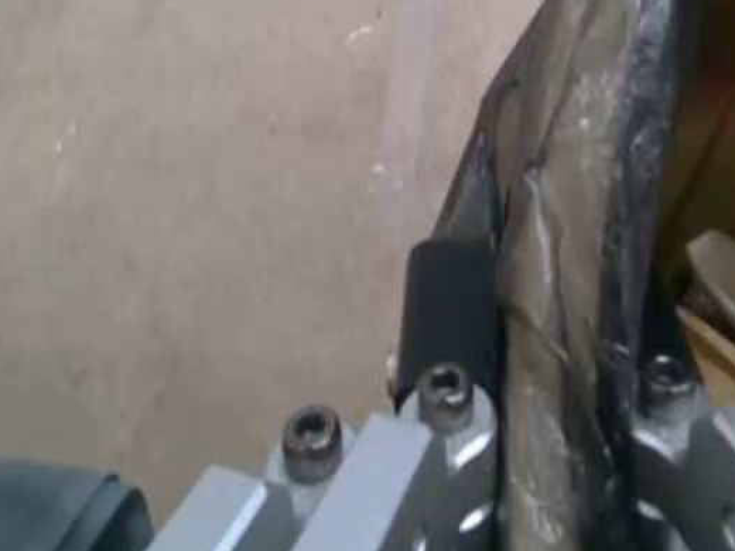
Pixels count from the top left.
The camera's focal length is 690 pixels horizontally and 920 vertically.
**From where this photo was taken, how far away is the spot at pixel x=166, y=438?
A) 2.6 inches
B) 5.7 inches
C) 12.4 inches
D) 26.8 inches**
D

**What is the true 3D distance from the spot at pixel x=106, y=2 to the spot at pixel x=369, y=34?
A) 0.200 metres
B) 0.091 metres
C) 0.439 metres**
C

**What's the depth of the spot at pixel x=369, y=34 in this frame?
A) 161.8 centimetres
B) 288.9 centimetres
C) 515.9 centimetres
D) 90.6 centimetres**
D

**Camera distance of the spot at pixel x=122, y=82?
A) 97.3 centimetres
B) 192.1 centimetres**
A

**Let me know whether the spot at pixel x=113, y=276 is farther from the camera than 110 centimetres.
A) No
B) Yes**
A

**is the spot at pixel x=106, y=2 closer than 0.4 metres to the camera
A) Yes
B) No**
B

